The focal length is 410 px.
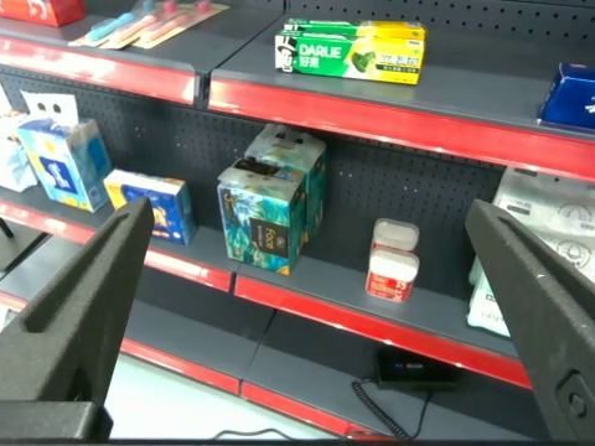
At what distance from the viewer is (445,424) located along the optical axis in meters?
0.93

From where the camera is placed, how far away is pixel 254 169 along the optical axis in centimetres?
70.4

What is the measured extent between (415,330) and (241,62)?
20.08 inches

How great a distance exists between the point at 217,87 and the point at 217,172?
17.63 inches

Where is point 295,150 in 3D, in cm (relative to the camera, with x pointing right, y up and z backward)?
(-0.4, 13.2, -75.1)

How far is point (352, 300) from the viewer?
73.4 cm

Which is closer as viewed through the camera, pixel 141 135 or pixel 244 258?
pixel 244 258

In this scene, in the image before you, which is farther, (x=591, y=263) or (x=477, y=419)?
(x=477, y=419)

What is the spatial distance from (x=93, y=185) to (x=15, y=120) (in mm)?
259

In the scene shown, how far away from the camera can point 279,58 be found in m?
0.52

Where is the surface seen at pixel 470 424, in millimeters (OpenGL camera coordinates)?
(394, -460, -931)

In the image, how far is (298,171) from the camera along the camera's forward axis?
27.82 inches

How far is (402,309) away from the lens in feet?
2.39

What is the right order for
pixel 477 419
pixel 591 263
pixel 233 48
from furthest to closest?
pixel 477 419
pixel 591 263
pixel 233 48

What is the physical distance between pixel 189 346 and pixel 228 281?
33.5 cm

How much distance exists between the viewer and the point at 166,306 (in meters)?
1.08

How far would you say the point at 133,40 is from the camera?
0.58m

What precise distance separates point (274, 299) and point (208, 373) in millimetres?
349

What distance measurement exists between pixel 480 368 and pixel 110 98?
0.94 metres

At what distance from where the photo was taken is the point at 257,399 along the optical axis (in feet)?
3.12

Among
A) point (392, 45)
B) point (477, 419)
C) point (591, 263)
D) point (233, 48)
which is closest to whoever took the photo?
point (392, 45)

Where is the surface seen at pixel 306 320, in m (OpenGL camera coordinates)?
(0.025, -0.260, -1.084)

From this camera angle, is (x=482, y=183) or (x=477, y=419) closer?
(x=482, y=183)
